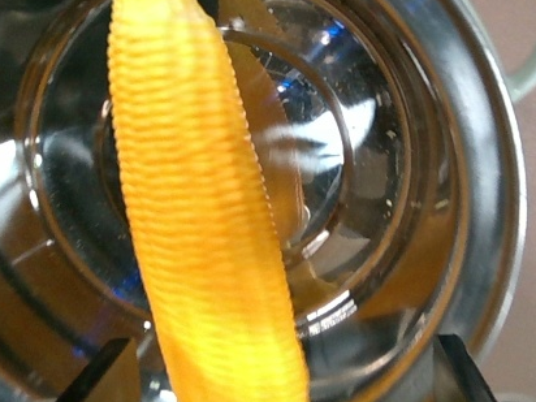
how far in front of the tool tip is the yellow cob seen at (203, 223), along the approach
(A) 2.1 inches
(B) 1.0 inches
(B)

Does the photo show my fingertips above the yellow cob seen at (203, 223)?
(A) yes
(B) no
(B)

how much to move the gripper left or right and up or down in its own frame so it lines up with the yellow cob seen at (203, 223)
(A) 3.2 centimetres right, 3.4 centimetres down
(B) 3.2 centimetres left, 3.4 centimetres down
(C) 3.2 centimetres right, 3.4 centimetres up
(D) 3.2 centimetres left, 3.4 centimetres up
(D)

